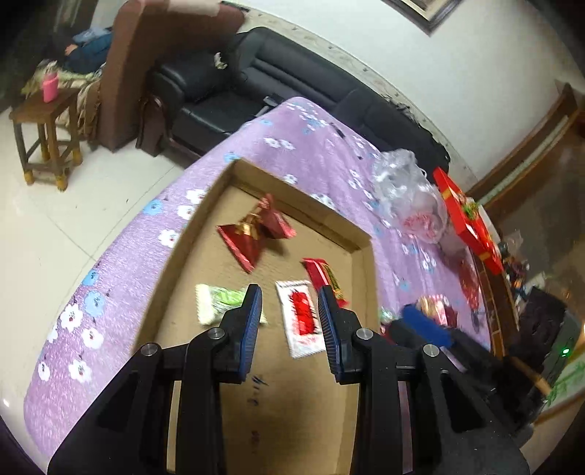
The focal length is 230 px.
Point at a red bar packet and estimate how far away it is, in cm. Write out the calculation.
Pixel: (322, 274)
Opposite edges: (313, 287), (334, 277)
Size in pixels = √((334 - 313)² + (287 - 277)²) = 23 px
Actual size ≈ 2.5 cm
Distance = focal length × actual size / size in pixels = 230 × 2.5 / 23 = 25.0 cm
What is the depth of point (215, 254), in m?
0.20
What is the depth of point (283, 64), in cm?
111.6
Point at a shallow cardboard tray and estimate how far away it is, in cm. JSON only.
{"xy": [362, 263], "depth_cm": 28.6}
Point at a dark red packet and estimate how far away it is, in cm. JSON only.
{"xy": [252, 234], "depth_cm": 20.2}
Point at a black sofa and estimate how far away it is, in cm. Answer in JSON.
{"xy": [227, 88], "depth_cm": 113.0}
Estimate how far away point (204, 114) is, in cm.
91.7
